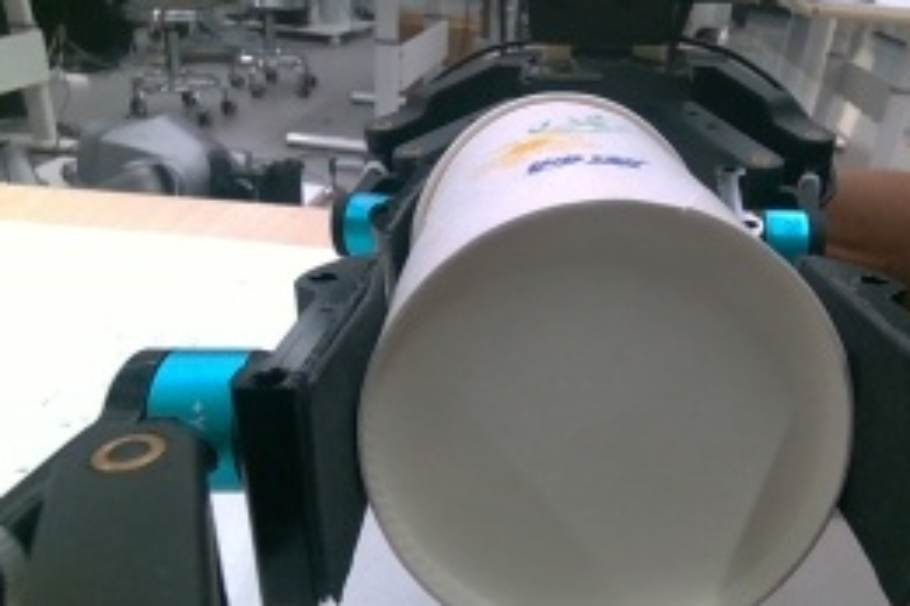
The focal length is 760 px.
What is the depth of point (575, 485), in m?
0.084
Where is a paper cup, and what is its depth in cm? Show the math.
Location: (607, 394)
Opposite edges: (409, 570), (743, 236)
Size in the image = √((743 − 409)² + (570 − 236)²) = 472 px
Actual size ≈ 5.2 cm
Depth = focal length × actual size ÷ size in the image = 760 × 5.2 ÷ 472 = 8.4 cm
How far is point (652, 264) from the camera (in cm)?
7.9
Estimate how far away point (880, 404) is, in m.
0.085
